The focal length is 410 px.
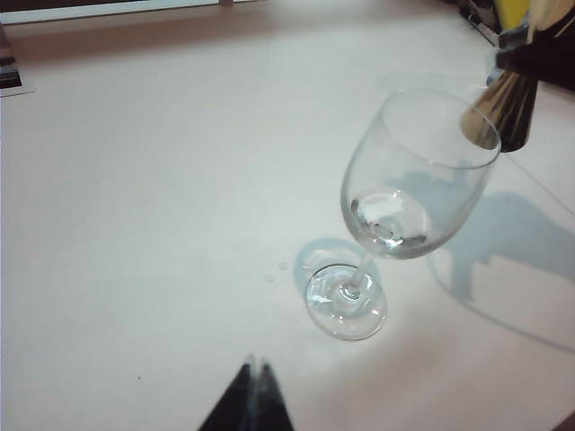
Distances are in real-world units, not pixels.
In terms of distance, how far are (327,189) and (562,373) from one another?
0.275m

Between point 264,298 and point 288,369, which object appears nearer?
point 288,369

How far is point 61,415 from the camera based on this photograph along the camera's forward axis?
28.0 cm

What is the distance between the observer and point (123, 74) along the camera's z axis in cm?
52.0

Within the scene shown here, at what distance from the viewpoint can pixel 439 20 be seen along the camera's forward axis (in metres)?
0.767

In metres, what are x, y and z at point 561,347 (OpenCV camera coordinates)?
(0.243, 0.120, 0.372)

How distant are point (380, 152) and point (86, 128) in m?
0.371

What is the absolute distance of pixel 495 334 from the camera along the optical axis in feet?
1.215

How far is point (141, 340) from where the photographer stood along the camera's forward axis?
31.9 cm

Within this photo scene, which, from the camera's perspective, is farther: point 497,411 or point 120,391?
point 497,411

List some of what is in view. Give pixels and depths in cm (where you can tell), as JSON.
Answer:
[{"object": "glass", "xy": [404, 197]}, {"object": "jigger", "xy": [504, 107], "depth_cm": 29.3}]

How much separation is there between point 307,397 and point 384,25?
0.640m

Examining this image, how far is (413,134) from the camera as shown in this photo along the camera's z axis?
0.242 metres

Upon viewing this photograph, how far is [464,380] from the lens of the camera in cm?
33.9

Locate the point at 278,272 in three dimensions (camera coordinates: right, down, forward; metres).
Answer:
(-0.015, 0.052, 0.376)

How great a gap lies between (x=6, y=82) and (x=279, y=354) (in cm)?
44.8

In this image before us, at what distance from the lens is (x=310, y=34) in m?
0.659

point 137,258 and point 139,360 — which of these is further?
point 137,258
